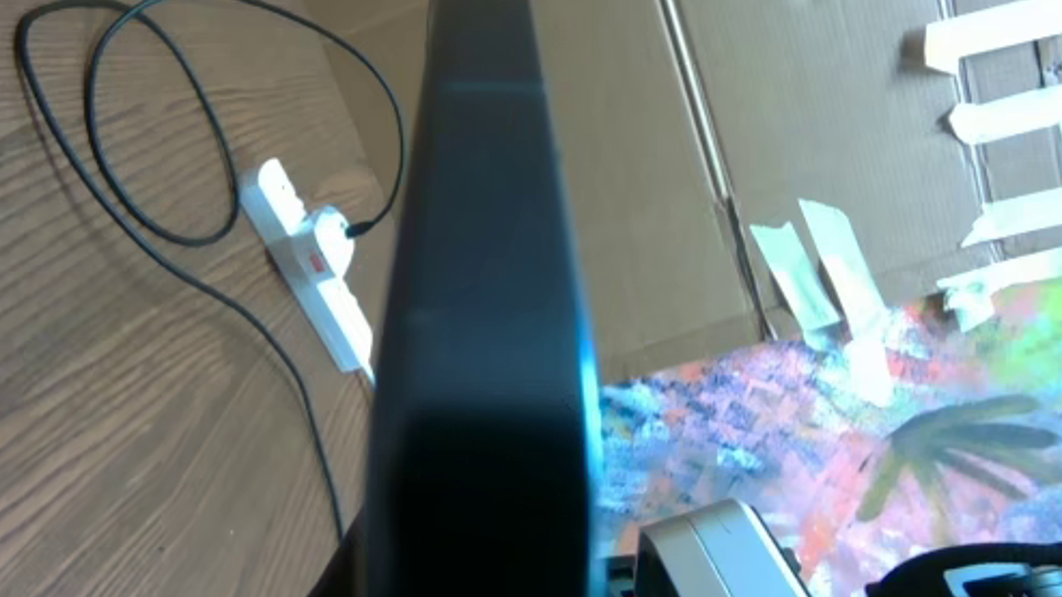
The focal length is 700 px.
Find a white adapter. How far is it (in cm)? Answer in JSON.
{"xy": [304, 238], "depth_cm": 57.3}
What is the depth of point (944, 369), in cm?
95.8
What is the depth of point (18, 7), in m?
0.391
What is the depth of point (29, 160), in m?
0.361
